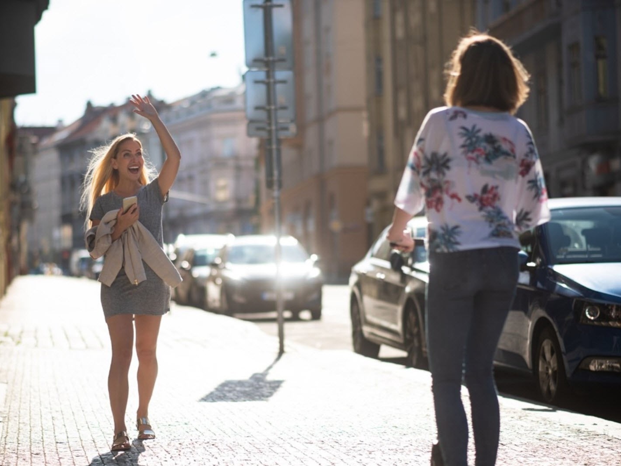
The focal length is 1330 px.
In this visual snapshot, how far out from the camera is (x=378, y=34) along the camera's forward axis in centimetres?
6440

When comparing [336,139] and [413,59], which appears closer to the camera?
[413,59]

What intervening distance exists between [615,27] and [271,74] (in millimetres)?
19911

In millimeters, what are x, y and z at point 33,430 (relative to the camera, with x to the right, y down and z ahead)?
(-1688, 1202, 8082)

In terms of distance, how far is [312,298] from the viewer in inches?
958

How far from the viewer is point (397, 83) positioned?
57.7m

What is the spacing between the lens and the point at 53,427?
8186mm

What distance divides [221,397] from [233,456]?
3.09m

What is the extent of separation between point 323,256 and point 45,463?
64510mm

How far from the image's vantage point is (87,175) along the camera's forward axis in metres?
8.67

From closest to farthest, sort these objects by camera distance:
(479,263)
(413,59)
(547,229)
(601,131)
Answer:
(479,263) → (547,229) → (601,131) → (413,59)

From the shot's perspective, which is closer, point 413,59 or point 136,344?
point 136,344

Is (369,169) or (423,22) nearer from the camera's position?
(423,22)

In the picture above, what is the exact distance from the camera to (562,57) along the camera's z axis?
35.7m

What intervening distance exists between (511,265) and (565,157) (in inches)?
1236

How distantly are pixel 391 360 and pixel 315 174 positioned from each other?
59850 millimetres

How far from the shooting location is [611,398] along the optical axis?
1042 cm

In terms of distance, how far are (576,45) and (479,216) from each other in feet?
99.7

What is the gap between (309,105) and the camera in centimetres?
7733

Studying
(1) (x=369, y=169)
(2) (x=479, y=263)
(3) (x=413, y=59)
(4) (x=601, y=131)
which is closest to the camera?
(2) (x=479, y=263)

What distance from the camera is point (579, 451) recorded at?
22.3 feet

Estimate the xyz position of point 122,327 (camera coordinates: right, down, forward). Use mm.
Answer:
(-1040, 522, 7327)

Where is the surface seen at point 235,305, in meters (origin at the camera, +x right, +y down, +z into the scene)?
(-1.43, 1.38, 25.51)
